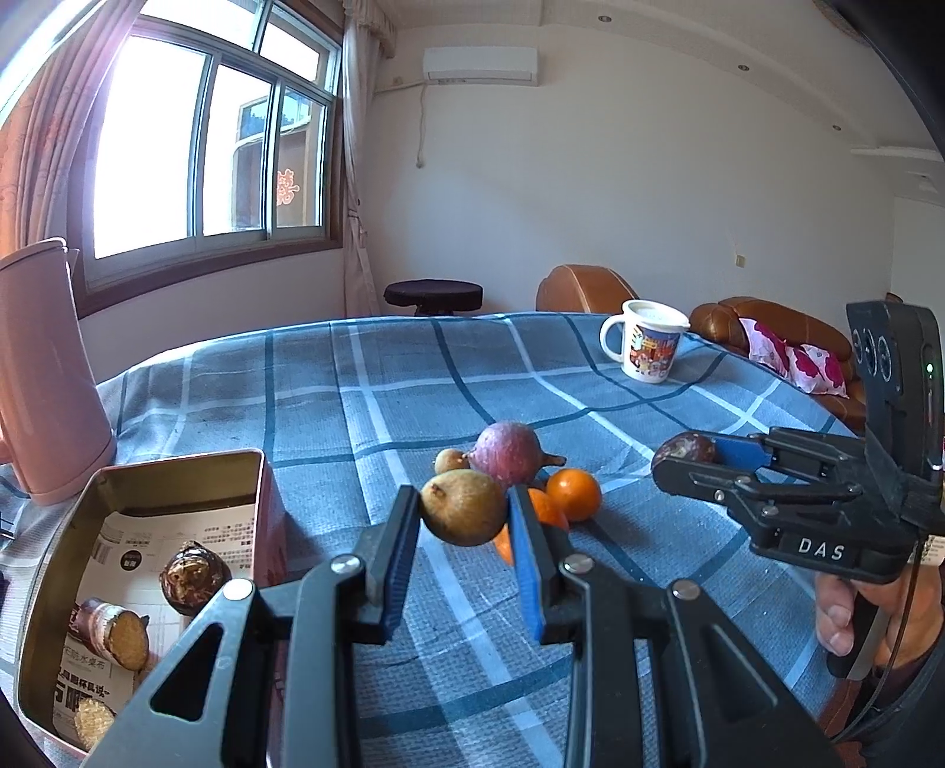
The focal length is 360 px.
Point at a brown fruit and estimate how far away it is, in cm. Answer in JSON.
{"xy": [464, 507], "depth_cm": 10.7}
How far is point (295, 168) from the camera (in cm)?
163.9
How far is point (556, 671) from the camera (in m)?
0.131
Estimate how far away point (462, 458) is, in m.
0.255
